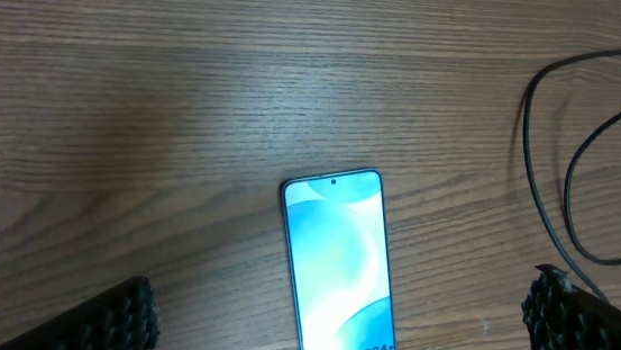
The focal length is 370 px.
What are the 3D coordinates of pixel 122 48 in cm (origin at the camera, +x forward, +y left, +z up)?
(22.9, 11.6, 7.8)

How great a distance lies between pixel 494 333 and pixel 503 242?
0.085 m

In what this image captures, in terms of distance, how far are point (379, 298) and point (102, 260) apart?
194mm

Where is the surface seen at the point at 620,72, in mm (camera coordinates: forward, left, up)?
(324, -294, 97)

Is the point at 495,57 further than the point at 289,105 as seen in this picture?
Yes

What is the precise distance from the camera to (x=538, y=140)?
1.020 feet

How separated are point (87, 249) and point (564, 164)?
387mm

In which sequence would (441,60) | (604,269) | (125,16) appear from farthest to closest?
(604,269)
(441,60)
(125,16)

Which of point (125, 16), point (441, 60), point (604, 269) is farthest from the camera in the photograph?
point (604, 269)

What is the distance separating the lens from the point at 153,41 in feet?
0.764

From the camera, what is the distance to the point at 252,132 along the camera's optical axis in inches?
9.98

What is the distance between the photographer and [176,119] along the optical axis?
0.792 feet

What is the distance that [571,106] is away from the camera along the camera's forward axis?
31.5 cm

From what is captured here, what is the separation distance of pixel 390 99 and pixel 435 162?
0.063 m

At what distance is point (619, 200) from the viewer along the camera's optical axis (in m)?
0.341

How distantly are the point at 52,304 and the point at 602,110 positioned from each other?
466 mm

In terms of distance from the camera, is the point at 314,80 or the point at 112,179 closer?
the point at 112,179

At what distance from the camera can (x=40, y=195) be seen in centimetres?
22.8

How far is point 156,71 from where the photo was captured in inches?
9.27

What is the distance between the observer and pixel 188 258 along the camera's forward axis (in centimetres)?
25.3

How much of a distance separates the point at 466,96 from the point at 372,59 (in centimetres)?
8.7

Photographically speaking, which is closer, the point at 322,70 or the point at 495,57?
the point at 322,70

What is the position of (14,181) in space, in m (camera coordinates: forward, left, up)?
(0.225, 0.175, -0.004)
